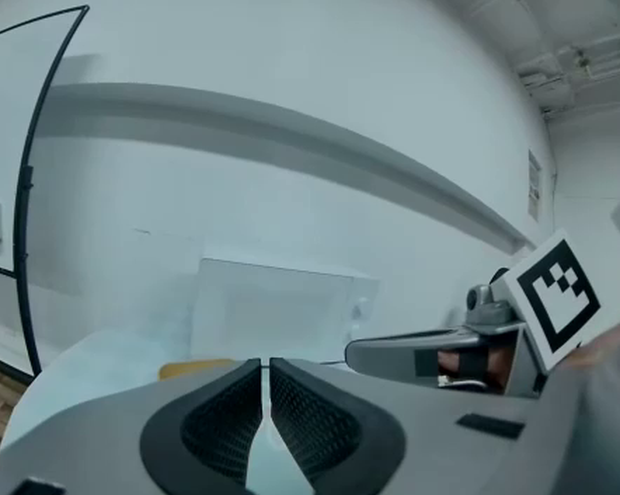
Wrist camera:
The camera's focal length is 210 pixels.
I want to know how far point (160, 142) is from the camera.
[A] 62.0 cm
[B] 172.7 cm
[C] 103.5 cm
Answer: A
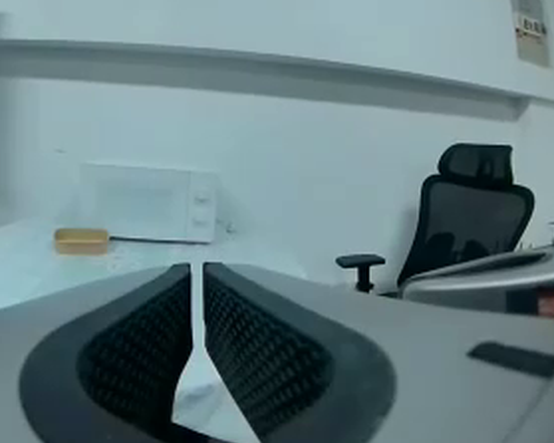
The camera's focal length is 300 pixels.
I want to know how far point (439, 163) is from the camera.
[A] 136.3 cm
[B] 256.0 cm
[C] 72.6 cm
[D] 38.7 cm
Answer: A
